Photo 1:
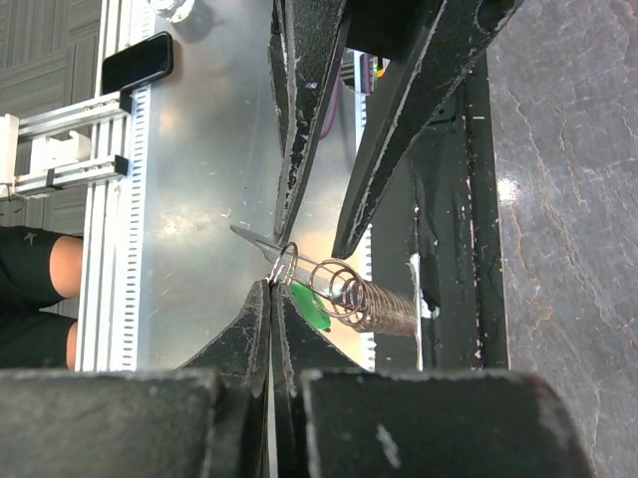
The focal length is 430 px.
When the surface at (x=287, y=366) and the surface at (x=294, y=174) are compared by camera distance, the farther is the surface at (x=294, y=174).
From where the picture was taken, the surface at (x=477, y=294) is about 481 millimeters away.
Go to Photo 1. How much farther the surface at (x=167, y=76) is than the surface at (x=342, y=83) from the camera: 105 millimeters.
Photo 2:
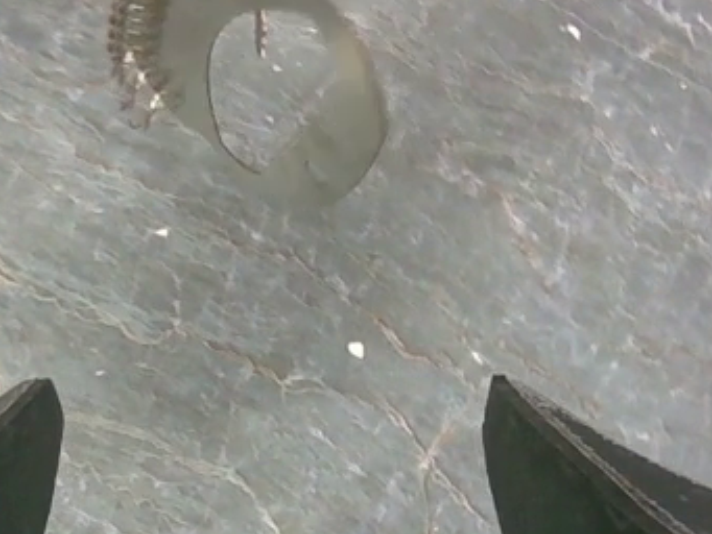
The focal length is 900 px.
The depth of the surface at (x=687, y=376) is 431 millimeters.
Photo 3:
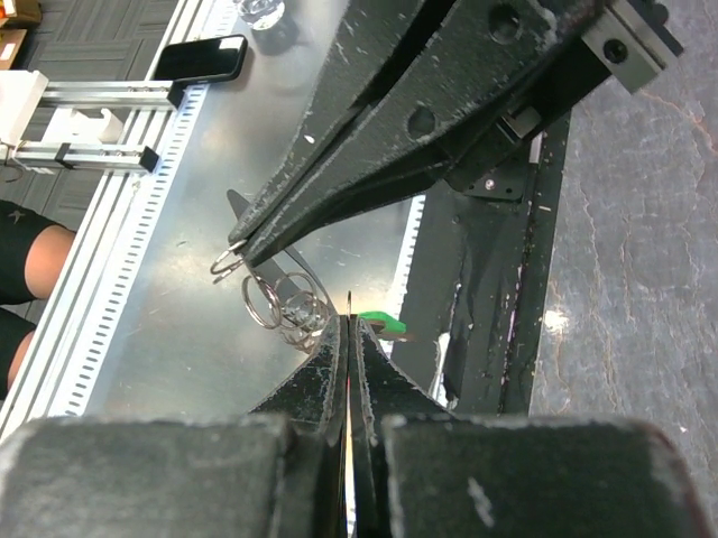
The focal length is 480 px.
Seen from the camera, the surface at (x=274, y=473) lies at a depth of 36 millimeters.
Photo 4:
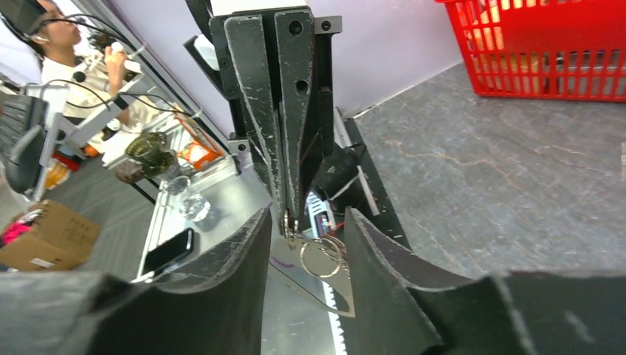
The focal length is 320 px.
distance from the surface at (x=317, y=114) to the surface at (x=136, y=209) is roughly 2919 millimeters
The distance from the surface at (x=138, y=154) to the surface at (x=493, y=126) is 846 millimeters.
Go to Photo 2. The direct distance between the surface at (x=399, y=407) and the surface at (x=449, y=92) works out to 155 millimeters.
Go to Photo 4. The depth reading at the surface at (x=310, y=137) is 208 millimeters.
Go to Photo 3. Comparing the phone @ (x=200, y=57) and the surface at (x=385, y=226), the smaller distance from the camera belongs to the surface at (x=385, y=226).
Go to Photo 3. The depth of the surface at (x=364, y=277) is 535 millimeters.
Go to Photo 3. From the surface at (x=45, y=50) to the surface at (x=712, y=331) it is 2779 millimeters.
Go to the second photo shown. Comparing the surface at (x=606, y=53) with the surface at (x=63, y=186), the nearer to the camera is the surface at (x=63, y=186).
